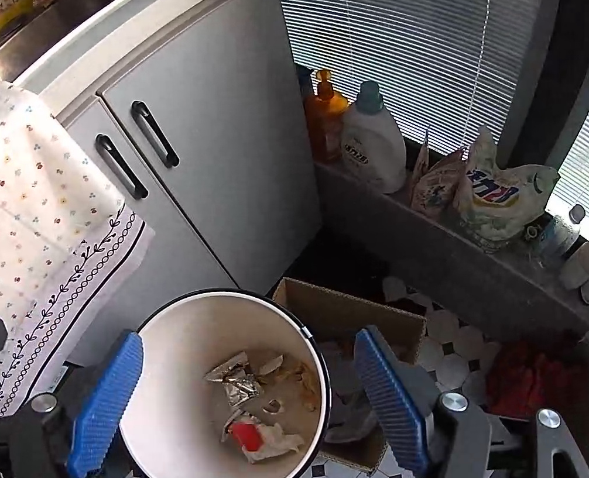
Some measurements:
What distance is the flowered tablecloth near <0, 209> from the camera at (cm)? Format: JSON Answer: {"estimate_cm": 27.6}
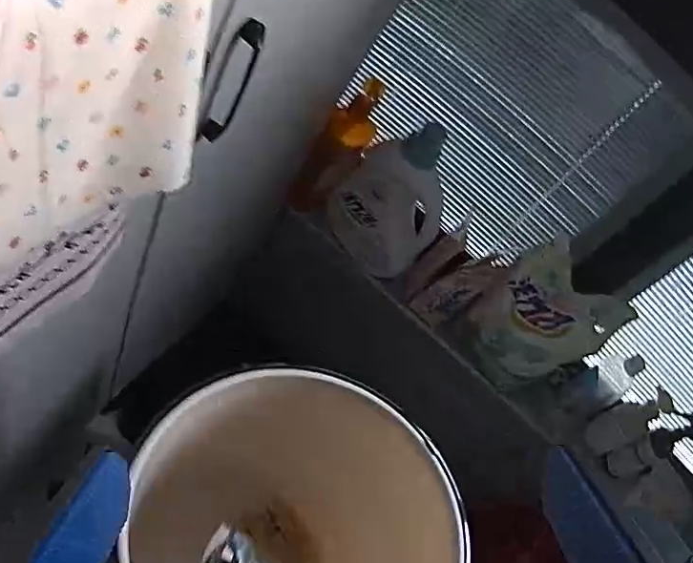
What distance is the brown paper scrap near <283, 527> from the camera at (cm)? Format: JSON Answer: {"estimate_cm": 55.0}
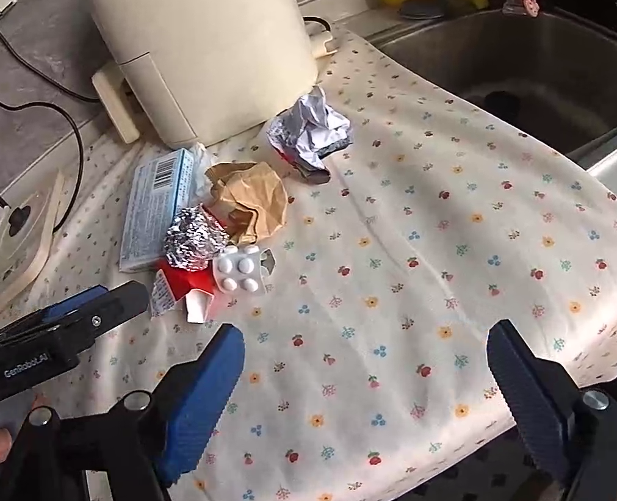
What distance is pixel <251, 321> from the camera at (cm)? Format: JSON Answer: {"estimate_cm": 25.1}
